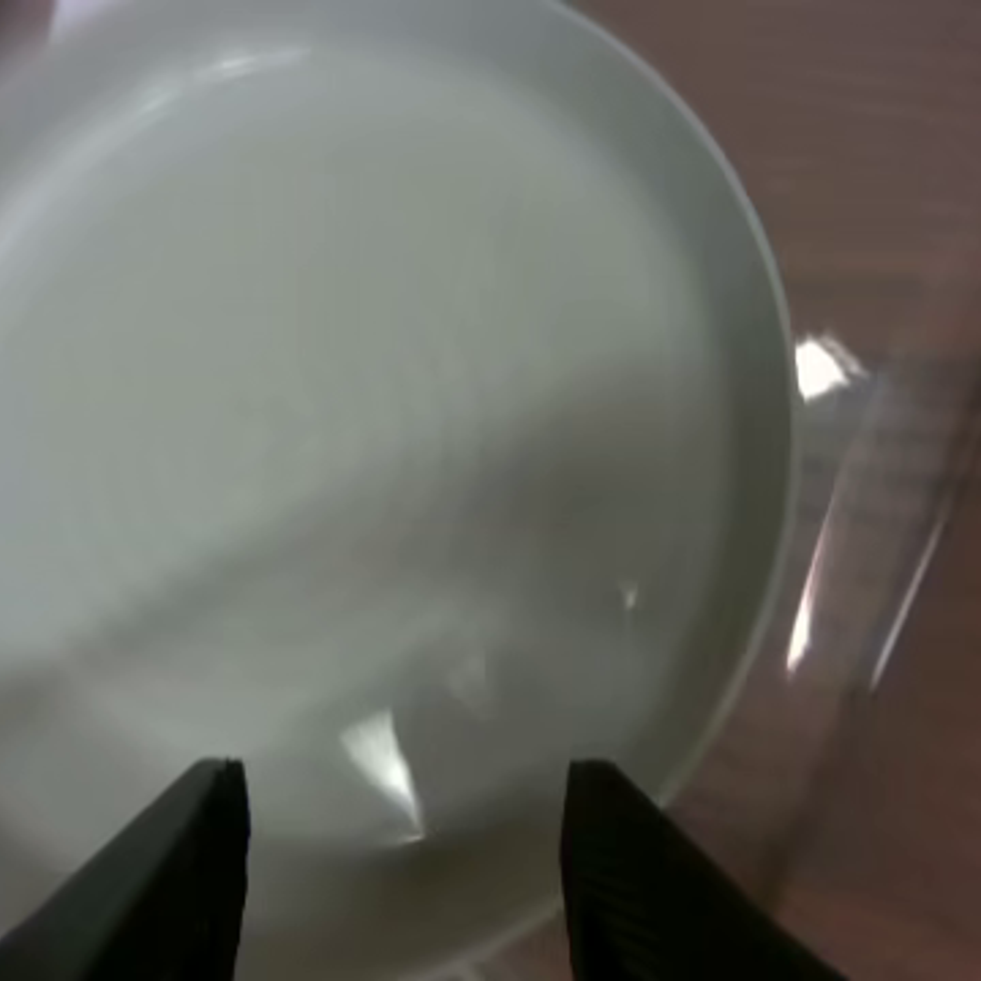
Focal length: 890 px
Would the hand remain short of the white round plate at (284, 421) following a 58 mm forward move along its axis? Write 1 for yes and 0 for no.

1

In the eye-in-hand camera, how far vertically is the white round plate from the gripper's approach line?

Roughly 7 mm up.

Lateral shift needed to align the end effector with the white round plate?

For the white round plate: 23 mm left.

